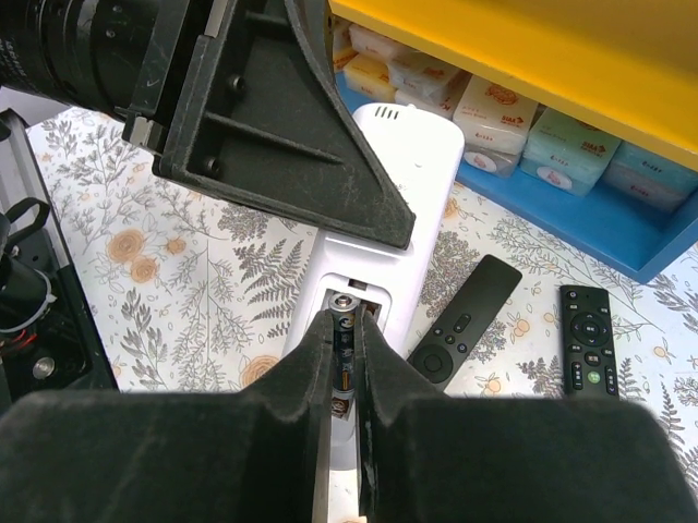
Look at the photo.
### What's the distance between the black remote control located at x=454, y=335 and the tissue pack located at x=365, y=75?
Straight line: 30.6 centimeters.

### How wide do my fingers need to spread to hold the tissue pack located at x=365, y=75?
Roughly 3.8 centimeters.

